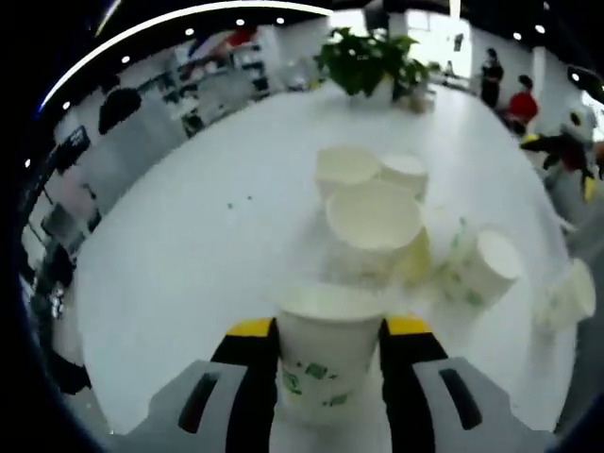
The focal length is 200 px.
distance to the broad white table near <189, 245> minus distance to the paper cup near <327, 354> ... 17.1 centimeters.
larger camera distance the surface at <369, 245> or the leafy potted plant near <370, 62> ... The leafy potted plant near <370, 62>.
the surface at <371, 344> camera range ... 8.8 centimeters.
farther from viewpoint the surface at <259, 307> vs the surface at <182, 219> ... The surface at <182, 219>.
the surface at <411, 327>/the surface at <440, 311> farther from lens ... The surface at <440, 311>.
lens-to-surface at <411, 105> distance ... 54.0 centimeters.
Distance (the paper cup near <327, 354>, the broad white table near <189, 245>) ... 26.7 centimeters.
